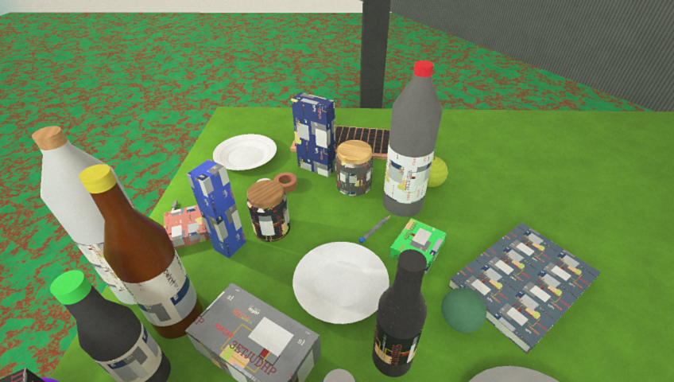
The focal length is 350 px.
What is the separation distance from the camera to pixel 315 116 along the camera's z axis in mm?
755

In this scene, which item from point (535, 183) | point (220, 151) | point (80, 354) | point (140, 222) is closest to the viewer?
point (140, 222)

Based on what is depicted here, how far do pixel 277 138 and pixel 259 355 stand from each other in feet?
2.086

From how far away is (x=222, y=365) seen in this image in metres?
0.498

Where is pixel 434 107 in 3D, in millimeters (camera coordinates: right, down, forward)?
(165, -141, 595)

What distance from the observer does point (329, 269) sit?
2.106ft

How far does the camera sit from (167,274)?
471 millimetres

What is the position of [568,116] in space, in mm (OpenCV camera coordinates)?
(700, -224, 1059)

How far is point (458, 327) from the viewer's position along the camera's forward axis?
20.66 inches

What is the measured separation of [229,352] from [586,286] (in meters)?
0.583

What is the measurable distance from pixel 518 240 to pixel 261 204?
0.489 m

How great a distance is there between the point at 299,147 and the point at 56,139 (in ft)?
1.596

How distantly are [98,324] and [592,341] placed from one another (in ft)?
2.233

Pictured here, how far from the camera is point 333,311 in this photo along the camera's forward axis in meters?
0.571

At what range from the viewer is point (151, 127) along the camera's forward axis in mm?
2398

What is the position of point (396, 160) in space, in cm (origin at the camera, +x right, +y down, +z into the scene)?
(11.2, -5.8, 66.6)

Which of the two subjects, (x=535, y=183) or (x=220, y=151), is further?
(x=220, y=151)

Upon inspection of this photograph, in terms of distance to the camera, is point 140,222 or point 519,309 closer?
point 140,222

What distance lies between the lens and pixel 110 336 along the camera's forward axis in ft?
1.301

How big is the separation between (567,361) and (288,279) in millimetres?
452

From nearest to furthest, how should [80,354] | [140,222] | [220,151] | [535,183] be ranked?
[140,222], [80,354], [535,183], [220,151]

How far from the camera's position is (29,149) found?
7.263 feet
